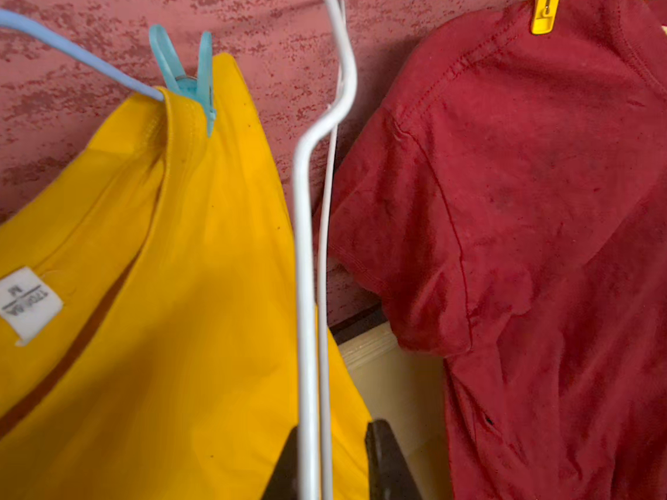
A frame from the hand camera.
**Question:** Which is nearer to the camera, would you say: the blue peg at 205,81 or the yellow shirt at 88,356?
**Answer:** The yellow shirt

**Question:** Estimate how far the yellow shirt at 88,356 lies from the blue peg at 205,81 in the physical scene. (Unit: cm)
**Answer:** 12.1cm

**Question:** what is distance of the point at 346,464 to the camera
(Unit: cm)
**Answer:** 34.1cm

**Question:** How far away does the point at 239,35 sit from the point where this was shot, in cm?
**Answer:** 26.4cm

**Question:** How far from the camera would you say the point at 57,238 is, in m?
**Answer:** 0.124m

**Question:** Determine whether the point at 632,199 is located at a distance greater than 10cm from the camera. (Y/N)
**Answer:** Y

